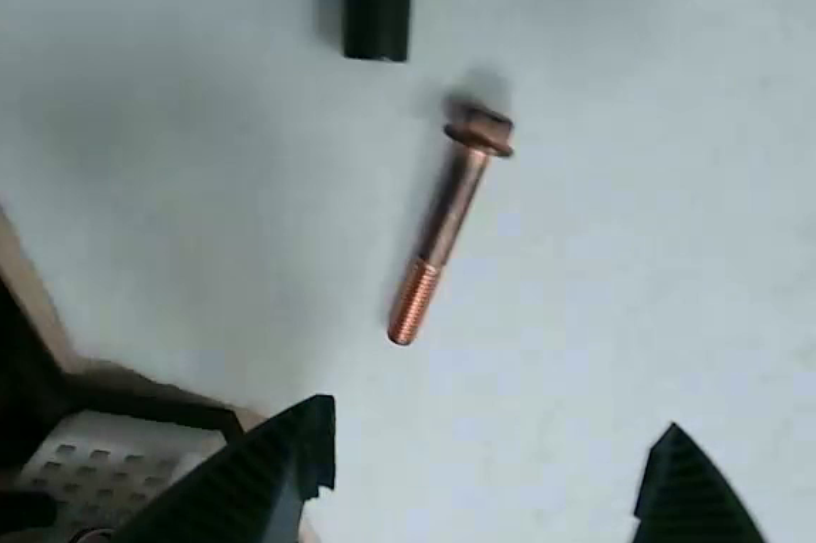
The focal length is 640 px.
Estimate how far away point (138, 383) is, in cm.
20.9
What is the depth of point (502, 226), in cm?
19.2
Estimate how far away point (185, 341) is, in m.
0.204
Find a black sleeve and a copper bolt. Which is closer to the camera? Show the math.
Black sleeve: pixel (376, 20), depth ≈ 15.6 cm
Copper bolt: pixel (447, 228), depth ≈ 18.3 cm
Comparison: 15.6 < 18.3
Closer to the camera: black sleeve
